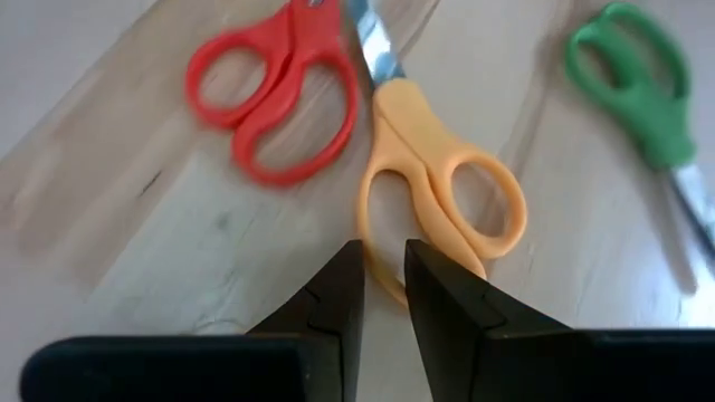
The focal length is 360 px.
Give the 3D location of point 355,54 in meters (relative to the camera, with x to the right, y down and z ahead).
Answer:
(0.000, -0.046, 0.116)

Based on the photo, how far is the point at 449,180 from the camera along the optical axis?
10.5 cm

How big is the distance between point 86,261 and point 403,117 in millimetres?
91

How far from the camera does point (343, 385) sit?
6.7 cm

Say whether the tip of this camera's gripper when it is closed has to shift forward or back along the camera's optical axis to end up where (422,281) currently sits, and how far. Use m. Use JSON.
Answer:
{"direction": "back", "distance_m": 0.024}

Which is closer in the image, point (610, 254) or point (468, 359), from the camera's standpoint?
point (468, 359)

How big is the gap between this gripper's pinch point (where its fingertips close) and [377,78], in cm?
5.5

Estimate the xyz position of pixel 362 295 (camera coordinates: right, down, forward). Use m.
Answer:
(0.002, 0.024, 0.091)

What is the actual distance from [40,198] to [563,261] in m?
0.143

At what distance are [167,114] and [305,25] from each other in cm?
4.8

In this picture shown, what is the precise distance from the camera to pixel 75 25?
0.103 meters

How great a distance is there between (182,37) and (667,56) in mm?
169

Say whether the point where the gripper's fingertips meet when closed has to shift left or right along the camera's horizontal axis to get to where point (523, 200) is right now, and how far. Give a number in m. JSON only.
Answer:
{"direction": "right", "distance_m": 0.039}

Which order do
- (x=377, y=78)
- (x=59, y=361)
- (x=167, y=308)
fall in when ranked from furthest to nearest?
(x=377, y=78) → (x=167, y=308) → (x=59, y=361)

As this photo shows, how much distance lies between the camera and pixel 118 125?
0.097 meters

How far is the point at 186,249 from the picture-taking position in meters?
0.092

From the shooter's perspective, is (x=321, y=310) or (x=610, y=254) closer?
(x=321, y=310)

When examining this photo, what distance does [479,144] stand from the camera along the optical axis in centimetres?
11.5

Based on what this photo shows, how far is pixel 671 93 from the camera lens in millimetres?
130

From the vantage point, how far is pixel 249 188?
0.099 m

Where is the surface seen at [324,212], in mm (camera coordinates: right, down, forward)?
(-8, 4, 101)

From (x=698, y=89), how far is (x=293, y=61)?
14.9 cm

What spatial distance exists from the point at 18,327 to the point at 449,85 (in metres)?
0.131

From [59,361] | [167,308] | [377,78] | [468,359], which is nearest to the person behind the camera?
[59,361]

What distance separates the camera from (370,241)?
10.0 cm

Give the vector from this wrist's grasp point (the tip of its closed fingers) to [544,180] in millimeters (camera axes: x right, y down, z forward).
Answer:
(50, -25, 6)

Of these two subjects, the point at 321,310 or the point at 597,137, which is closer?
the point at 321,310
